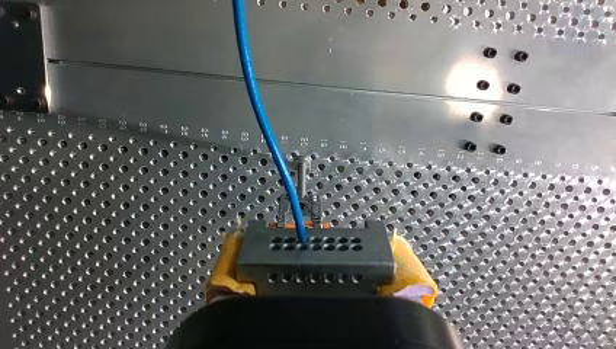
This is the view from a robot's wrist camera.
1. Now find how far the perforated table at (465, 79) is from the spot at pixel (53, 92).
0.397 meters
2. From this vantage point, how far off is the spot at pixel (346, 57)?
0.415 meters
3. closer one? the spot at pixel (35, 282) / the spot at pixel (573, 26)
the spot at pixel (573, 26)
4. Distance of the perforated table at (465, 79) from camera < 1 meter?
yes
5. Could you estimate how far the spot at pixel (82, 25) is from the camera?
0.404 meters
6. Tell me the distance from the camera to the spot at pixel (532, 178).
0.454 meters
